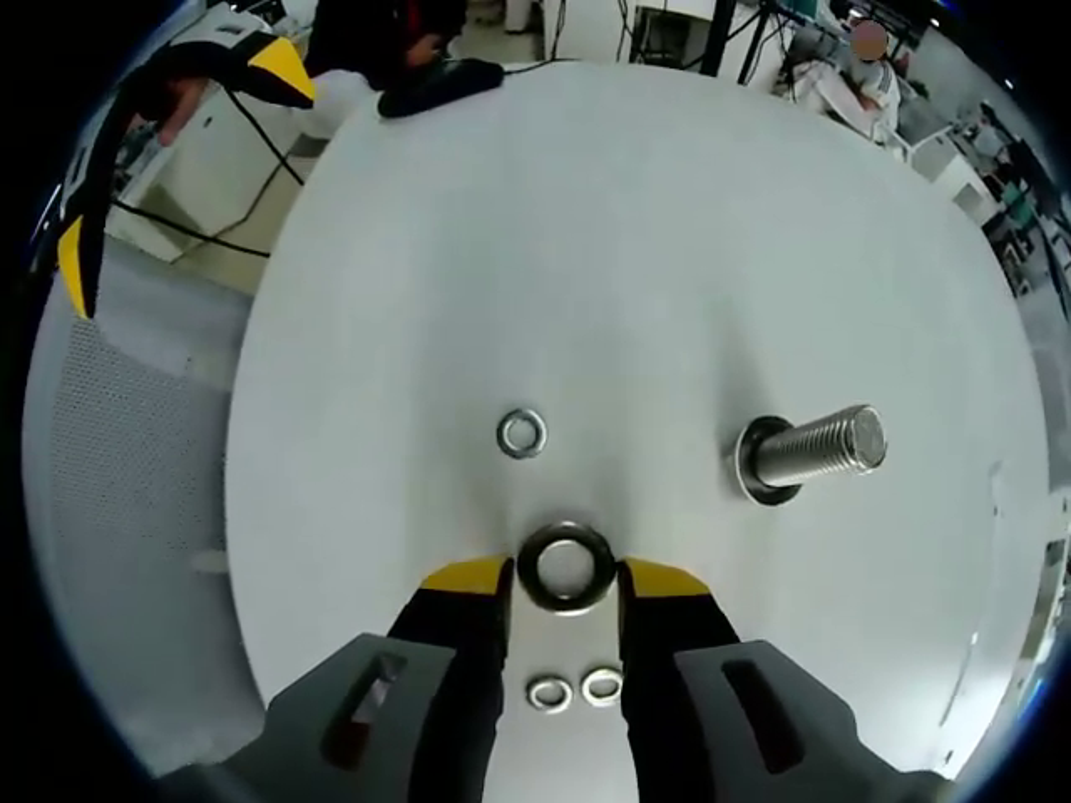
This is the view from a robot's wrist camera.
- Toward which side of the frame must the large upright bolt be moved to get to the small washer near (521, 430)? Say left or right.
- left
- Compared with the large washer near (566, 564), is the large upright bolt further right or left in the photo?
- right
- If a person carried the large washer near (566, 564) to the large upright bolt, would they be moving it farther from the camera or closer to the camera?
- closer
